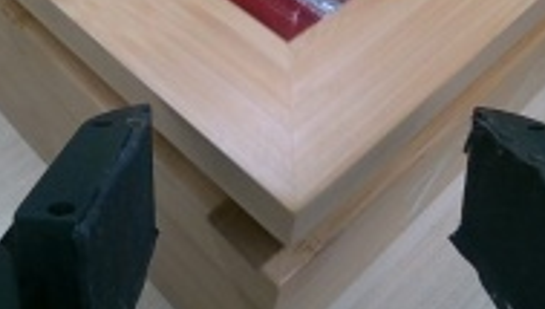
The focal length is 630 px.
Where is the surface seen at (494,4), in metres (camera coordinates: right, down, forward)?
(0.042, -0.028, 0.117)

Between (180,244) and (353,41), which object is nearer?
(353,41)

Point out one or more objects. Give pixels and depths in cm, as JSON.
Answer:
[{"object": "lid", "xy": [284, 88], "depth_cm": 10.9}]

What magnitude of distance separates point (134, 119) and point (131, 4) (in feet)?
0.071

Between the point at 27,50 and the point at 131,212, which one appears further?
the point at 27,50

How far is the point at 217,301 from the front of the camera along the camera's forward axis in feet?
0.472

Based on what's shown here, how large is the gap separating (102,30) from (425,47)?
5.8cm

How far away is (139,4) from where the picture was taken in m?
0.101

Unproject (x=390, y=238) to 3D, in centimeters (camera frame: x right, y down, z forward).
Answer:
(3.5, 2.4, 18.7)

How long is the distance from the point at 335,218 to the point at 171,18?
0.156ft

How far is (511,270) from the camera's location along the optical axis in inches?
3.33

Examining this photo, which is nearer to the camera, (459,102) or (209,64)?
(209,64)

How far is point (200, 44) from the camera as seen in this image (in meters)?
0.099

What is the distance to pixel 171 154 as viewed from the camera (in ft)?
0.344

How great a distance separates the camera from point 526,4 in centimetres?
11.6

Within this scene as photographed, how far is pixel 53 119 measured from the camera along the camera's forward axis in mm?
162

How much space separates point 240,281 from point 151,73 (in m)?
0.048

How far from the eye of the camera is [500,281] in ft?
0.286
